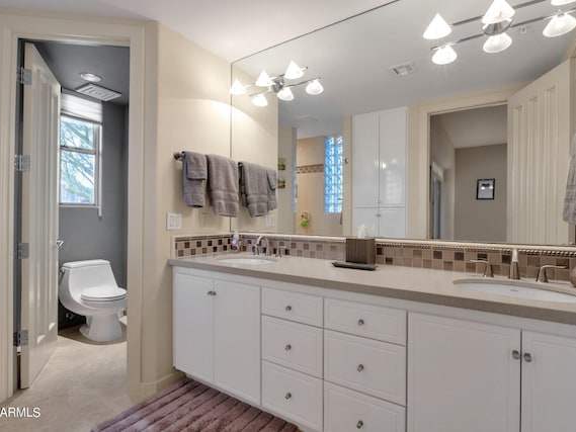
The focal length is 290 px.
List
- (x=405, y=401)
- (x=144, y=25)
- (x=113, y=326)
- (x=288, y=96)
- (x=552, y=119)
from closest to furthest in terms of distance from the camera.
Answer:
1. (x=405, y=401)
2. (x=552, y=119)
3. (x=144, y=25)
4. (x=288, y=96)
5. (x=113, y=326)

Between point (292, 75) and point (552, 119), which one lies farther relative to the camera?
point (292, 75)

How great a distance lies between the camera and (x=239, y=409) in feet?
5.44

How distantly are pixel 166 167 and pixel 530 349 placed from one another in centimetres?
197

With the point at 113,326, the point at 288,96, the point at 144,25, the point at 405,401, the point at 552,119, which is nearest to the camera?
the point at 405,401

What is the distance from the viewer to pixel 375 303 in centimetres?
118

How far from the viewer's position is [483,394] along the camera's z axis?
0.96 m

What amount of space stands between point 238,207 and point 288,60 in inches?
45.6

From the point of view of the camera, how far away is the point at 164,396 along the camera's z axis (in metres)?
1.79

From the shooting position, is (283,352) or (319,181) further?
(319,181)

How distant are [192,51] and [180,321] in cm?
185

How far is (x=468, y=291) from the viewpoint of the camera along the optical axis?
1.06 m

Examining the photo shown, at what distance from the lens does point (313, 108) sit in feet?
6.87

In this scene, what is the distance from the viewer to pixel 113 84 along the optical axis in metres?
2.74

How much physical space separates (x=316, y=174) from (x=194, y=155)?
83cm

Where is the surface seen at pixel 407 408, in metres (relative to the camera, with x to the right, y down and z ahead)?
(0.45, 0.73, 1.10)

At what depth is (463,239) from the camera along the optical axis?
150 cm

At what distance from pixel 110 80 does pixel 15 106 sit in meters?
1.03

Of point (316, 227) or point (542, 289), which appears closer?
point (542, 289)

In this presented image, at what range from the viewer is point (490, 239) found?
1.44 m

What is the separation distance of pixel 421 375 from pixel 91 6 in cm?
250

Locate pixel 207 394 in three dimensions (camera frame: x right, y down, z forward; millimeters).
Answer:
(-500, 1101, 1809)

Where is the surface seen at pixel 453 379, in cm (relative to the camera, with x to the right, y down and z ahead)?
(58, 57, 102)
